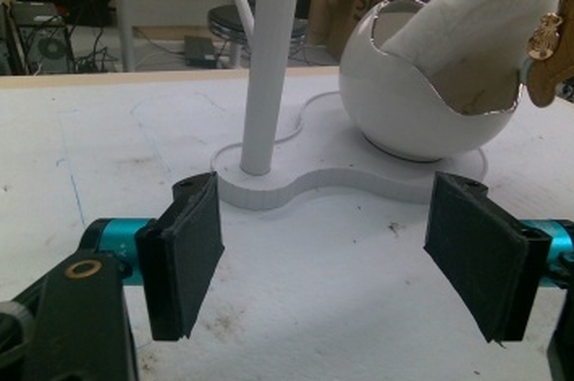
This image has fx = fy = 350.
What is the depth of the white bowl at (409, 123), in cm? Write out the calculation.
Real size ≈ 12.3 cm
Edges: (351, 35), (482, 143)
Size in pixels = √((482 − 351)² + (143 − 35)²) = 170 px
Depth = focal length × real size / size in pixels = 350 × 12.3 / 170 = 25.3 cm
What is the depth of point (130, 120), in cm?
28.1
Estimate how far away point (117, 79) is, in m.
0.336
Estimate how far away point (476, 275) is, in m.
0.085
